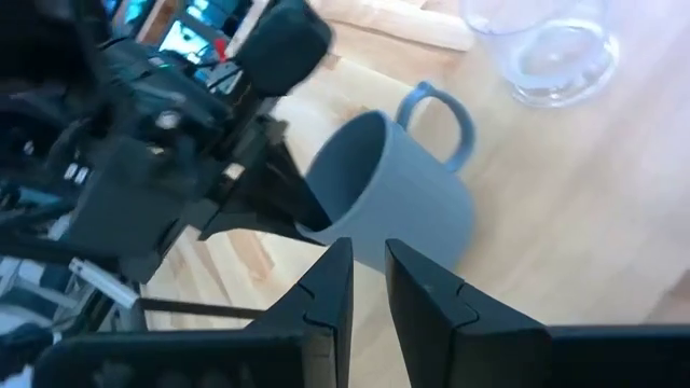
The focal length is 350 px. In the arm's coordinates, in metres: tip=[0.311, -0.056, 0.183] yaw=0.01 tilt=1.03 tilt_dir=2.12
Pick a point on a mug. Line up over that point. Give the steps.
Mug: pixel (391, 194)
Spot straight below the gripper: (520, 309)
Offset right in the image ≈ -0.026 m
Offset up in the image ≈ 0.047 m
Image right, in the arm's axes = (cos(yaw), sin(yaw)) = (cos(0.01), sin(0.01)) = (1.000, 0.010)
Image up, in the arm's axes = (-sin(yaw), cos(yaw)) = (-0.010, 1.000)
Move = offset right × image right + offset up × image up = -0.026 × (1.000, 0.010) + 0.047 × (-0.010, 1.000) = (-0.026, 0.047) m
Goal = tip + move = (0.311, -0.056) + (-0.026, 0.047) = (0.285, -0.009) m
Length of the move = √((-0.026)² + 0.047²) = 0.054 m
Already lined up (within 0.02 m)? 0.054 ≥ 0.02, so no
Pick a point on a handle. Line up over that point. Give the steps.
Handle: pixel (425, 91)
Spot straight below the gripper: (520, 309)
Offset right in the image ≈ -0.007 m
Offset up in the image ≈ 0.116 m
Image right, in the arm's axes = (cos(yaw), sin(yaw)) = (cos(0.01), sin(0.01)) = (1.000, 0.010)
Image up, in the arm's axes = (-sin(yaw), cos(yaw)) = (-0.010, 1.000)
Move = offset right × image right + offset up × image up = -0.007 × (1.000, 0.010) + 0.116 × (-0.010, 1.000) = (-0.008, 0.116) m
Goal = tip + move = (0.311, -0.056) + (-0.008, 0.116) = (0.303, 0.060) m
Length of the move = √((-0.008)² + 0.116²) = 0.116 m
Already lined up (within 0.02 m)? 0.116 ≥ 0.02, so no
